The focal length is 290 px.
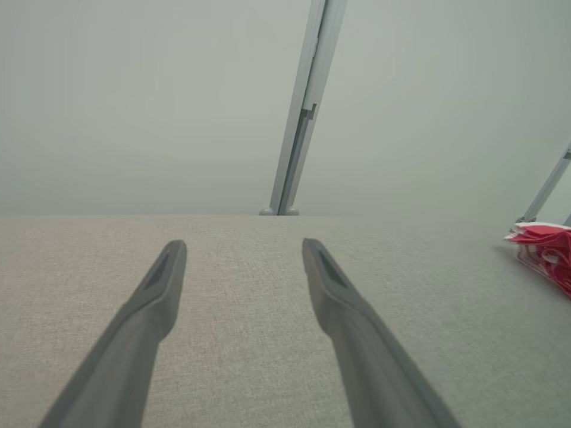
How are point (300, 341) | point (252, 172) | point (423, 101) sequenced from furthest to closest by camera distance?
point (423, 101), point (252, 172), point (300, 341)

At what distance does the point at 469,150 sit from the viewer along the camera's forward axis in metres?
0.89

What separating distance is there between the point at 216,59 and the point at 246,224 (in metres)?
0.34

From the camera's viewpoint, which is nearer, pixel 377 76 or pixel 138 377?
pixel 138 377

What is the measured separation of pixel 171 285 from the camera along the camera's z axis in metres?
0.08

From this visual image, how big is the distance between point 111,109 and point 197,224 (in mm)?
309

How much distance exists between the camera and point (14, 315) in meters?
0.19

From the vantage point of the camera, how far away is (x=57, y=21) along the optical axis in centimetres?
40.6

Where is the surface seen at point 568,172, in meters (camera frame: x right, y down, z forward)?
(0.969, -0.143, 1.095)

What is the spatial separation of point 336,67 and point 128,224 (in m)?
0.54

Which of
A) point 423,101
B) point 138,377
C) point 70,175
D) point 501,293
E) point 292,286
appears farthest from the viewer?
point 423,101

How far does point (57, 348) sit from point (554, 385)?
383mm

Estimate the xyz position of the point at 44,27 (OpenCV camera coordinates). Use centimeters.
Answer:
(-36.4, -28.7, 40.1)

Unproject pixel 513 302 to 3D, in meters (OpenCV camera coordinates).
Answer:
(0.253, 0.099, 0.349)

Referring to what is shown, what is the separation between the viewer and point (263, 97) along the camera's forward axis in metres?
0.61

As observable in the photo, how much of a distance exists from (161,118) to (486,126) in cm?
84.7

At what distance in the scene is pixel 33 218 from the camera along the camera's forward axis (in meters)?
0.31

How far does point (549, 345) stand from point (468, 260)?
0.467 feet

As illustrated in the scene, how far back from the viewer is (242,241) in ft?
1.13

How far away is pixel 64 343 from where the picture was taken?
6.96 inches

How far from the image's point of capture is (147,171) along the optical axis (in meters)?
0.57

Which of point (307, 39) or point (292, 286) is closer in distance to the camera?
point (292, 286)

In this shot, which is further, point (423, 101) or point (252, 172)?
point (423, 101)
